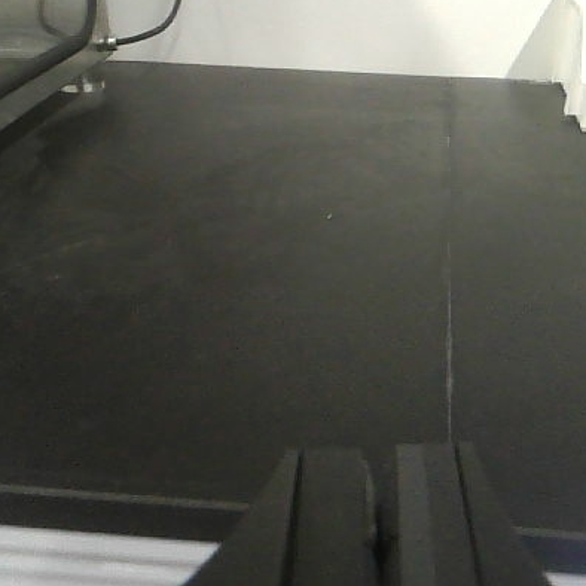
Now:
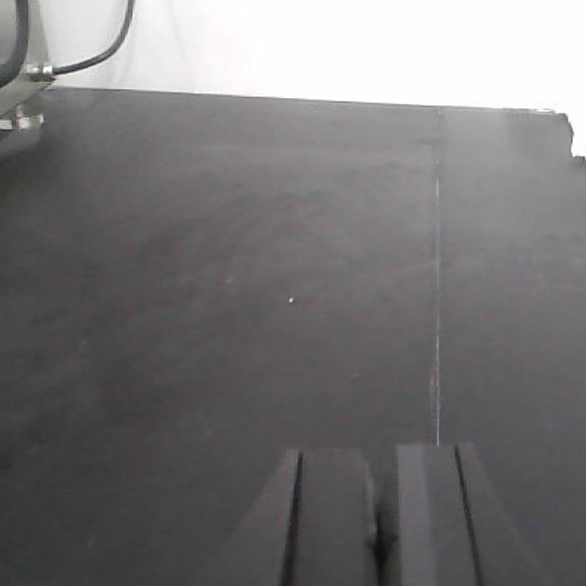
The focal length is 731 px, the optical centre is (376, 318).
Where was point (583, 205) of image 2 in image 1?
[573, 153]
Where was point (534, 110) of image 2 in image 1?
[533, 81]
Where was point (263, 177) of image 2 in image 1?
[300, 130]
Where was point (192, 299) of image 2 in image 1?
[250, 214]
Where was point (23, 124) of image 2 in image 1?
[87, 88]
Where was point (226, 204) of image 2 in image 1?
[270, 149]
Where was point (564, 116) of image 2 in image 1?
[559, 84]
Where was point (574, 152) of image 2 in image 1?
[566, 112]
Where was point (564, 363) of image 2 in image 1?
[550, 258]
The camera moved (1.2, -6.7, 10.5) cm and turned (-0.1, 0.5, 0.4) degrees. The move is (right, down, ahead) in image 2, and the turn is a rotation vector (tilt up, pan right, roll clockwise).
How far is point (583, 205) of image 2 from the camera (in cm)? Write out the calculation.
In image 1: (573, 153)
Lens distortion: small
Corrected for the turn = (573, 153) rotated by (0.1, -0.5, -0.4) degrees = (565, 151)
Disparity in y = 151 − 205 = -54 px
Pixels from centre = 151 − 318 = -167 px
Depth = (focal length × move down − pixels from centre × move ahead) ÷ disparity = (731 × (-6.7) − (-167) × 10.5) ÷ (-54) = (-4897.7 − (-1753.5)) ÷ (-54) = -3144.2 ÷ (-54) = 58.2 cm
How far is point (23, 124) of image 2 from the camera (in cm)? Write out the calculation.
In image 1: (87, 88)
Lens distortion: small
Corrected for the turn = (87, 88) rotated by (0.1, -0.5, -0.4) degrees = (78, 88)
Disparity in x = 78 − 23 = 55 px
Pixels from centre = 78 − 376 = -298 px
Depth = (focal length × move right − pixels from centre × move ahead) ÷ disparity = (731 × 1.2 − (-298) × 10.5) ÷ 55 = (877.2 − (-3129)) ÷ 55 = 4006.2 ÷ 55 = 72.8 cm
